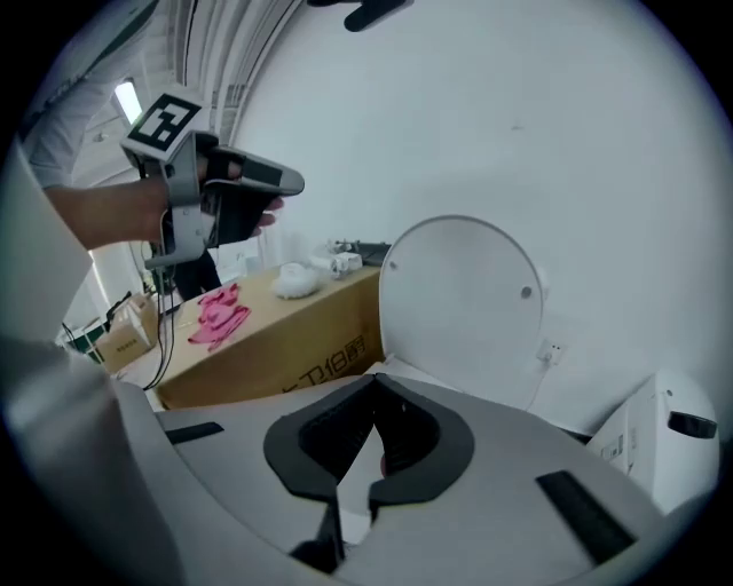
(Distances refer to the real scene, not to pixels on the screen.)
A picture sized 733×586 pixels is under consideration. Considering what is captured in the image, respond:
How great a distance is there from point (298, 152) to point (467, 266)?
1.168 meters

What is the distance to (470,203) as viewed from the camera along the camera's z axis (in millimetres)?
405

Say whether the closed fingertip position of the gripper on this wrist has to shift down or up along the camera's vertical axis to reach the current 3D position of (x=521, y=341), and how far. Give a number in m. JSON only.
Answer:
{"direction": "down", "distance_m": 0.033}

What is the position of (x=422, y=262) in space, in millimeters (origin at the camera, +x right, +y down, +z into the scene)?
(104, -60, 346)

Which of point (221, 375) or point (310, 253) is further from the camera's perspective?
point (310, 253)

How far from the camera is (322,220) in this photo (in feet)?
2.999

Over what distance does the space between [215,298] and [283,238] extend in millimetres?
1061

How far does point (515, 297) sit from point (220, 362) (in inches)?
22.07

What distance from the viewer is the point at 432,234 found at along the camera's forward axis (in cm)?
31.1

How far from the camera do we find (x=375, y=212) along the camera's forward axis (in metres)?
0.651

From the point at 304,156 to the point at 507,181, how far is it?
1036 millimetres

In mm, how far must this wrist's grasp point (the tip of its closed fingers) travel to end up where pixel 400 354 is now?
406

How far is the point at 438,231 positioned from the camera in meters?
0.302

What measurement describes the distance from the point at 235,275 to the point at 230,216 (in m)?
2.038

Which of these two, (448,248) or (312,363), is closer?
(448,248)

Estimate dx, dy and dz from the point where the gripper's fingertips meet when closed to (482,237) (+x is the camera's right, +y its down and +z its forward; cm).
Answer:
(18.9, -14.2, 14.2)

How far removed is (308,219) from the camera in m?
1.010

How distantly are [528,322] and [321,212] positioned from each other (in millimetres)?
993

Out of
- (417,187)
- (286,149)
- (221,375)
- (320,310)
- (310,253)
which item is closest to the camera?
(221,375)

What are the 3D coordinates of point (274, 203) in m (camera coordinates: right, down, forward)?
(-0.117, -0.107, 0.180)

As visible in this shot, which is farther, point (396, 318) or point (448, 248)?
point (396, 318)

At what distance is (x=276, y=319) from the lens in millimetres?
364

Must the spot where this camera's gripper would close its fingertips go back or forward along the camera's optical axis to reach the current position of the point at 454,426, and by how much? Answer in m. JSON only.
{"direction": "back", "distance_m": 0.052}

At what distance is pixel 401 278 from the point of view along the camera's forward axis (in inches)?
15.45

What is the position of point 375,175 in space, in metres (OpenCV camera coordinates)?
(0.014, -0.439, 0.583)

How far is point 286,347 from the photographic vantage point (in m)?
0.387

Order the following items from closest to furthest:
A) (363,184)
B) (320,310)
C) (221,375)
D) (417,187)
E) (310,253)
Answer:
1. (221,375)
2. (320,310)
3. (417,187)
4. (363,184)
5. (310,253)
